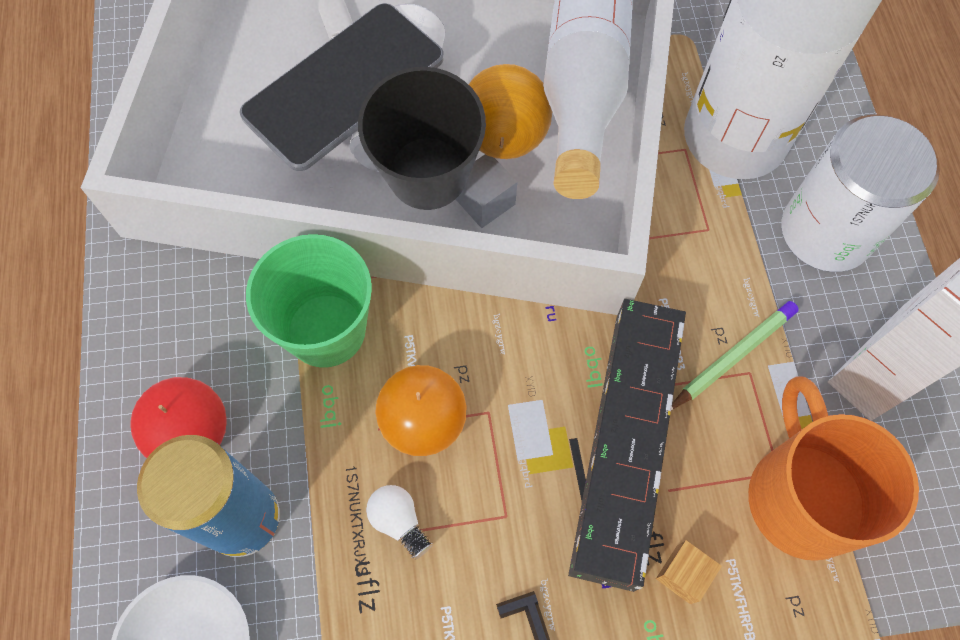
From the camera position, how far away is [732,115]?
63.8 cm

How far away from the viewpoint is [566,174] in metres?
0.561

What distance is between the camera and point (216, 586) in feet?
1.831

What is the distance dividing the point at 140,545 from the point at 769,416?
0.454 m

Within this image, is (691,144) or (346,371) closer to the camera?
(346,371)

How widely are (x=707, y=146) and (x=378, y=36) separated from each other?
27.5 cm

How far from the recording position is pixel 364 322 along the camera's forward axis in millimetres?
597

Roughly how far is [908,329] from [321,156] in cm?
41.9

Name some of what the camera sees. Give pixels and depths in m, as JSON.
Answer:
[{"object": "cup", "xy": [311, 298], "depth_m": 0.654}]

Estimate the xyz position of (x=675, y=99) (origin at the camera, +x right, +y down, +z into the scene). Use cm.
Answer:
(16.6, -18.7, 73.1)

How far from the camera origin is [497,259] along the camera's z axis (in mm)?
603

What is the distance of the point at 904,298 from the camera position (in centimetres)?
66.7

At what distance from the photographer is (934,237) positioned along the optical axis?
1.380 meters

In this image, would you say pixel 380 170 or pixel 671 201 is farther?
pixel 671 201

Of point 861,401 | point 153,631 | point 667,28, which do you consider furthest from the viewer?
point 667,28

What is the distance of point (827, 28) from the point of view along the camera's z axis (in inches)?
21.13

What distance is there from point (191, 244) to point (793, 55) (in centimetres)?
45.6

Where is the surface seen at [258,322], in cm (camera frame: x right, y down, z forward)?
(-14.7, 0.2, 57.2)
